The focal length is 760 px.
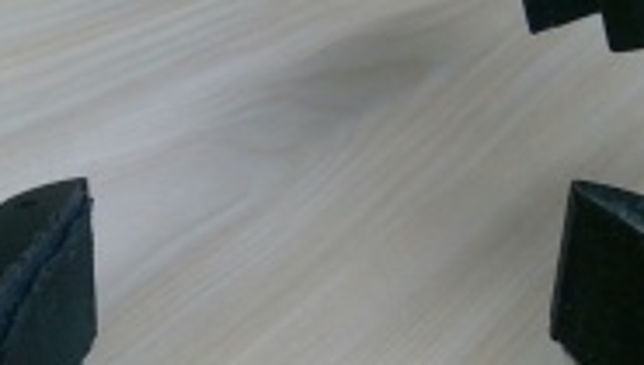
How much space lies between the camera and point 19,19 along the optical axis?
268 mm

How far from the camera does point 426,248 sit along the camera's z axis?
0.978ft

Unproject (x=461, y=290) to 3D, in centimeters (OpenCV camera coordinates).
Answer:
(5.3, 4.1, 29.6)

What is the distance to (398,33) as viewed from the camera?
1.172ft

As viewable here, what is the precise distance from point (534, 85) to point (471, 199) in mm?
91

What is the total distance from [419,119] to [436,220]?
5.0 cm

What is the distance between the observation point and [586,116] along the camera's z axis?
38.7 centimetres

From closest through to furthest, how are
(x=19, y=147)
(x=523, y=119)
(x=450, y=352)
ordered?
(x=19, y=147), (x=450, y=352), (x=523, y=119)

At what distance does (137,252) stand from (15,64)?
0.267 ft

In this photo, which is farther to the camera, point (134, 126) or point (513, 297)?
point (513, 297)

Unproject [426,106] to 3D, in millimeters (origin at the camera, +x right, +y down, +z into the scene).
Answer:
(45, -34, 340)

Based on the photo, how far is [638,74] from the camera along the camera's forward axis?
42.7 centimetres

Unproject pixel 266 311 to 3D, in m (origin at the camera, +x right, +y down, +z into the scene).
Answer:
(-0.019, 0.043, 0.254)

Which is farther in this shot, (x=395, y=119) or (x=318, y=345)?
(x=395, y=119)

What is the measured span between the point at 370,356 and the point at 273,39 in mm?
138

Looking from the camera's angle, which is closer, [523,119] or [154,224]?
[154,224]

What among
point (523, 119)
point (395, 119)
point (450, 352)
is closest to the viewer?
point (450, 352)

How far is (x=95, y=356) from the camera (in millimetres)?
221

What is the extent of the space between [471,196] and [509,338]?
62mm

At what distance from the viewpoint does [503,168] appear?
34.2 cm

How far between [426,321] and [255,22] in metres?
0.142

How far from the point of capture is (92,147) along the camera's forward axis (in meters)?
0.255

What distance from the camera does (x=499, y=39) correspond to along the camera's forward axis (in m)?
0.388
